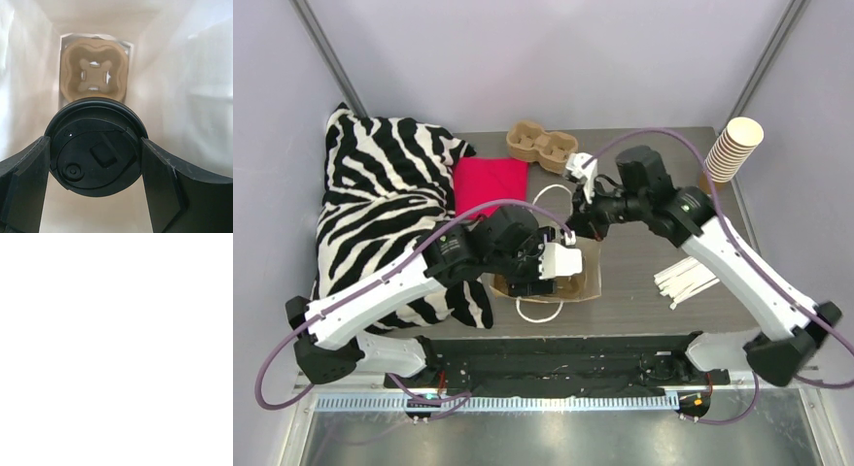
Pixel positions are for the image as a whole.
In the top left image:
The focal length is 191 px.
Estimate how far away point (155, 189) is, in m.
0.10
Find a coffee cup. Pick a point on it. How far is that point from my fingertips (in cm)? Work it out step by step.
Where the fingertips would meet: at (95, 141), depth: about 14.9 cm
Coffee cup: at (95, 155), depth: about 14.4 cm
Forward = object depth - fingertip depth = 14.4 - 14.9 = -0.5 cm
Right of the fingertips: about 0.0 cm
Down from the fingertips: about 1.0 cm
Straight-line distance = sqrt(forward^2 + right^2 + down^2) = sqrt((-0.5)^2 + 0.0^2 + 1.0^2) = 1.1 cm
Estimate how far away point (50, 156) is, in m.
0.14
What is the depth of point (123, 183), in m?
0.15
